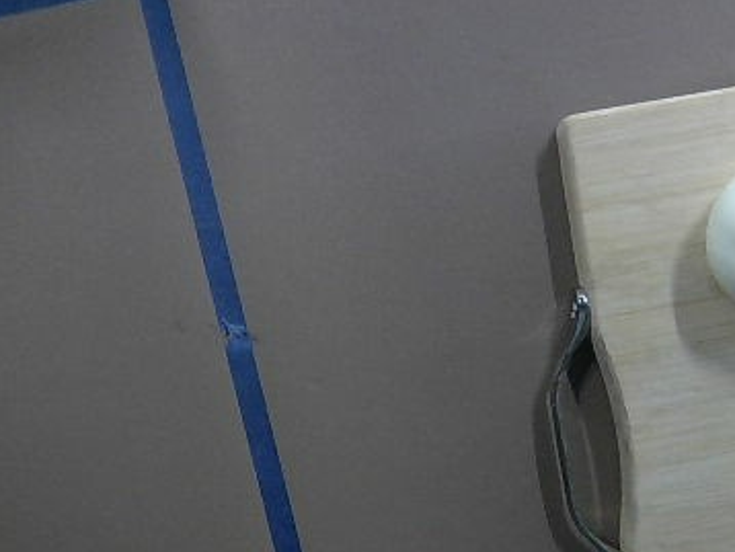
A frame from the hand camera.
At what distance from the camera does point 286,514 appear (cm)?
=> ~35.2 cm
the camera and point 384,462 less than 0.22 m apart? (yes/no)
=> no
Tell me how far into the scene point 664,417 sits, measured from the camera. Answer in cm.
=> ~34.2 cm
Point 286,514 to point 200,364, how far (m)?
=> ~0.064 m
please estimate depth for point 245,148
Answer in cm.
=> ~35.4 cm
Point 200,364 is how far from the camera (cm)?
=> ~35.3 cm
